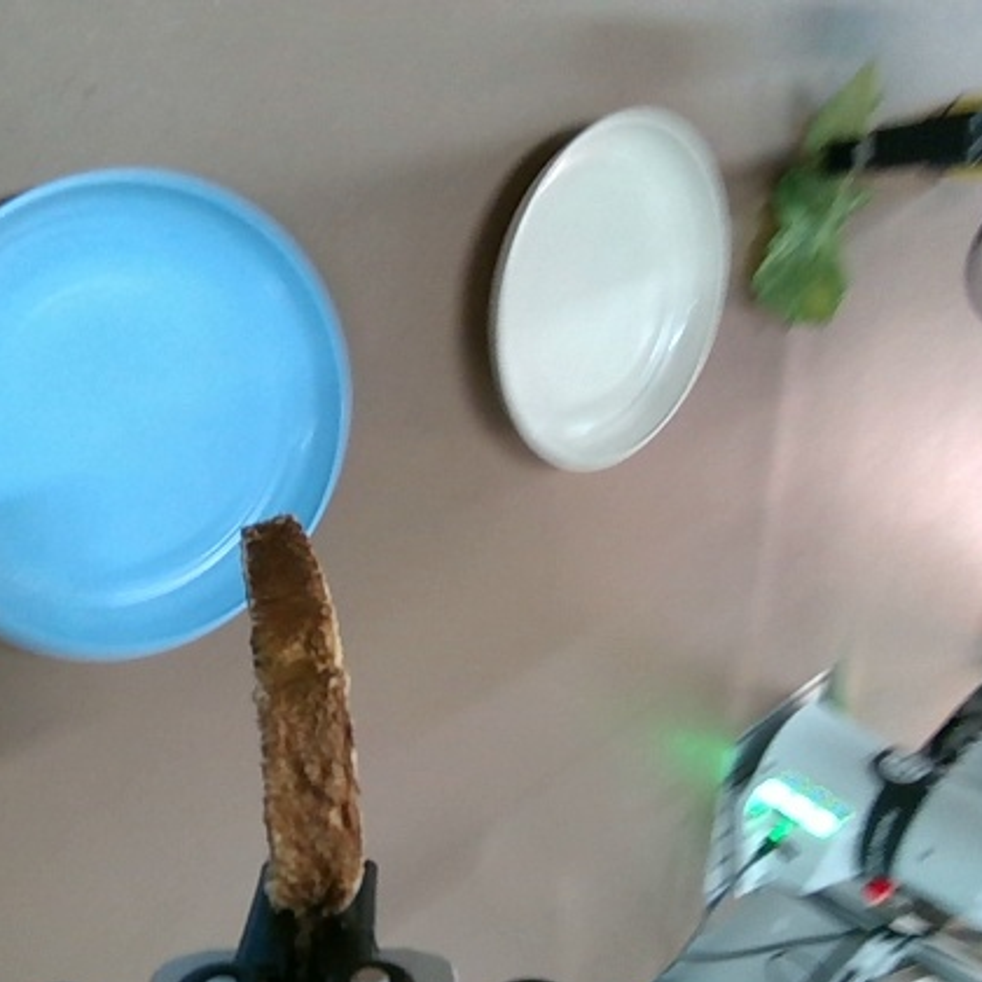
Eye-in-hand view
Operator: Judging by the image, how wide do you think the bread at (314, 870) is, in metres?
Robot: 0.014 metres.
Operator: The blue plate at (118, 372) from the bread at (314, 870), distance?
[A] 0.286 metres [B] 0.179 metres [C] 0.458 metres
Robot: [A]
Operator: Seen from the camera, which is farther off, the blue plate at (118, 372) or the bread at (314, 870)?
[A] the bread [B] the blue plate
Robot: [B]
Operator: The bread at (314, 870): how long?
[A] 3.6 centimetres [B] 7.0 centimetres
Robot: [B]
